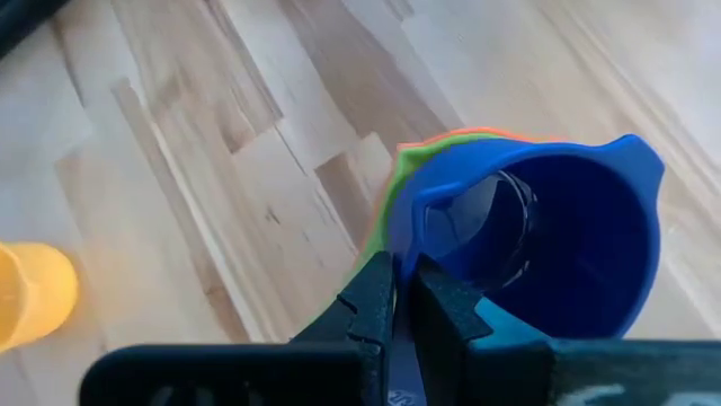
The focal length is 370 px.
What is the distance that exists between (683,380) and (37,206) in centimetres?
36.9

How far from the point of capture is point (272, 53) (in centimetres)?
23.5

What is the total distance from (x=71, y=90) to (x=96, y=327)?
0.579 feet

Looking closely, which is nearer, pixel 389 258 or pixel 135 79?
pixel 389 258

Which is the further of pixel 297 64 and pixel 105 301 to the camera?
pixel 105 301

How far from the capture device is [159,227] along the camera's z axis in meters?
0.247

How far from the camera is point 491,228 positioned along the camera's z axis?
141 millimetres

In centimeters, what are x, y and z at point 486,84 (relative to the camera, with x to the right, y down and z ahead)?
(6.6, -6.7, 20.2)

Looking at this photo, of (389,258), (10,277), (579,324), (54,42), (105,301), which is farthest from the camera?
(54,42)

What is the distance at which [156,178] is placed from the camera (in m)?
0.250

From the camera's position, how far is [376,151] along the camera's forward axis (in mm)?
215

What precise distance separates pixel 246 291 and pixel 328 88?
0.136m

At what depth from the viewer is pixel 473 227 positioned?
0.463 feet

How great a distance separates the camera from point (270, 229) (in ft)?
0.747

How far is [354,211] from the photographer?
216mm

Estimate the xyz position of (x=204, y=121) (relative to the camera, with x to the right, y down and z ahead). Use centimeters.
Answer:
(-11.0, -5.5, 24.4)

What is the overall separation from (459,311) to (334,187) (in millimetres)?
158

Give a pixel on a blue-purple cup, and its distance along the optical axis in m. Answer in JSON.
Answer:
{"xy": [541, 230], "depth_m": 0.137}
